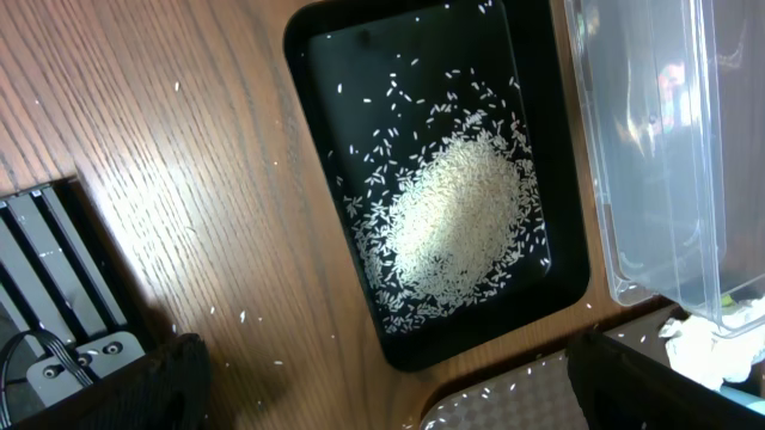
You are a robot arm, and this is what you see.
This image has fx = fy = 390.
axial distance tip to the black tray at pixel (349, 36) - 236 mm
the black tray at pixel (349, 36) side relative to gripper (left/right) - left
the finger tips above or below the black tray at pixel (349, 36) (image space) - below
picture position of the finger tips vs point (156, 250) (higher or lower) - lower
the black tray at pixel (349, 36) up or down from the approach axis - up
